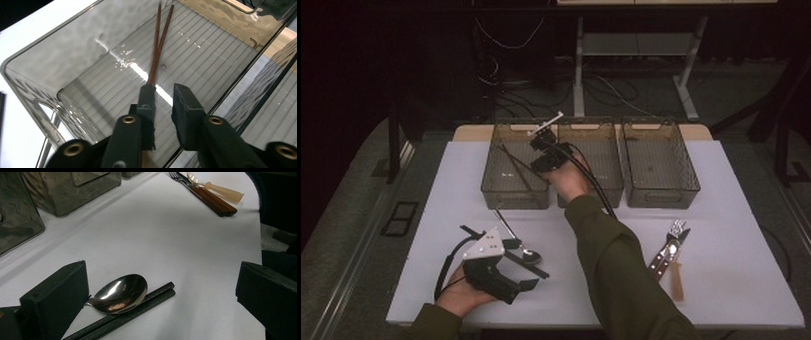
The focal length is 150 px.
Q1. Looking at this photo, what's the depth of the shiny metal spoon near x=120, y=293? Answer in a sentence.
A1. I'd say 13.6 centimeters.

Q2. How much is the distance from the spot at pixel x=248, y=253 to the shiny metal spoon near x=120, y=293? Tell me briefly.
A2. Around 18.6 centimeters.

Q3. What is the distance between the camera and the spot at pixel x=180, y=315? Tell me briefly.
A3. 14.2 centimeters.

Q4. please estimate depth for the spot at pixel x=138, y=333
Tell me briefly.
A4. 12.7 centimeters.

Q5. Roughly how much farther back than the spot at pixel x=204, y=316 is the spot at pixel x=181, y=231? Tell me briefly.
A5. 8.3 centimeters farther.

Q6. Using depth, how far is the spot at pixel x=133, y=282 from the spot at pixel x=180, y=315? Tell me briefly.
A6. 5.4 centimeters or so.

